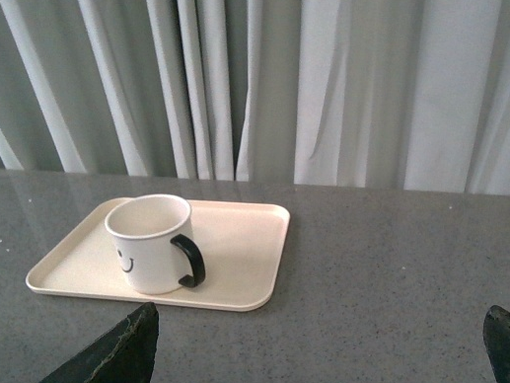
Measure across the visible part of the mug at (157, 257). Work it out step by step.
True size: about 12.0 cm
Edges: (143, 197), (165, 291)
Apparent size = sqrt((165 - 143)^2 + (291 - 197)^2) = 97 px
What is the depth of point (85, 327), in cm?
42.2
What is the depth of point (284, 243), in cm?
54.6
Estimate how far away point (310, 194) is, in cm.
67.3
